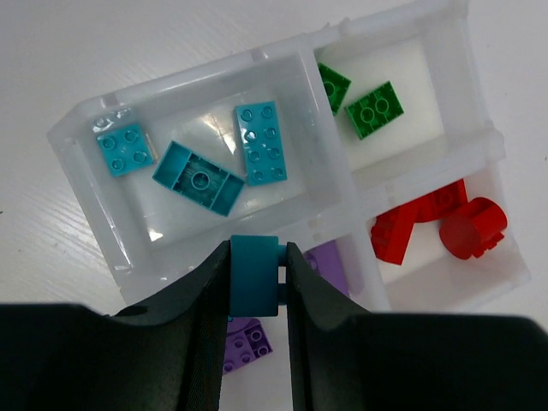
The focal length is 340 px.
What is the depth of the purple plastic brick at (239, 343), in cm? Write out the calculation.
Actual span ≈ 2.9 cm
Edges: (234, 333), (249, 362)
Span in the image = √((249 − 234)² + (362 − 333)²) = 33 px
Depth = focal length × actual span ÷ span in the image = 340 × 2.9 ÷ 33 = 29.9 cm
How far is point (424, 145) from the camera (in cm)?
32.5
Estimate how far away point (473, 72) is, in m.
0.291
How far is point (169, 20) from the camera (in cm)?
26.2
